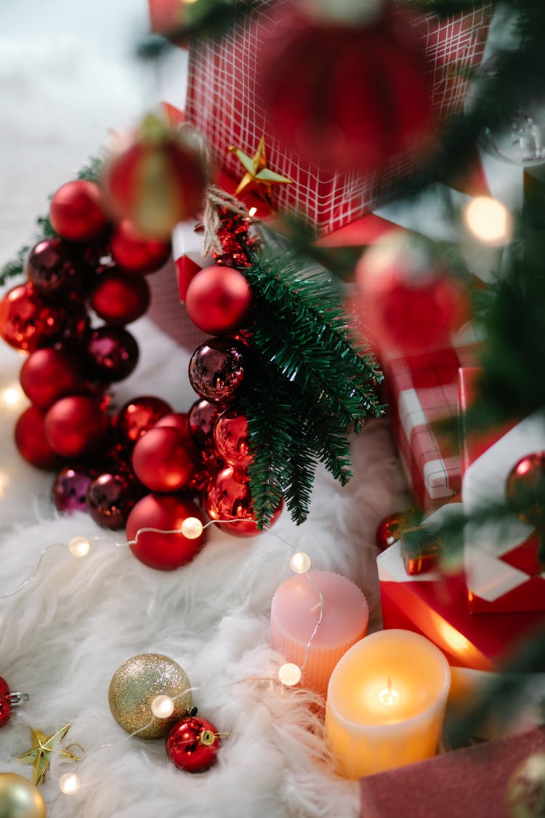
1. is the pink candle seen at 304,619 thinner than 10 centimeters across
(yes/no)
yes
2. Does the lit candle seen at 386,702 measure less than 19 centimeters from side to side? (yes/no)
yes
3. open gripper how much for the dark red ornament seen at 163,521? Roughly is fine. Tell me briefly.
Somewhere near 6 centimeters.
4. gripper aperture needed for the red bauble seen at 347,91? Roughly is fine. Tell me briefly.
About 8 centimeters.
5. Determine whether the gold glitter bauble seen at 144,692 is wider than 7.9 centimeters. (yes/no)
no
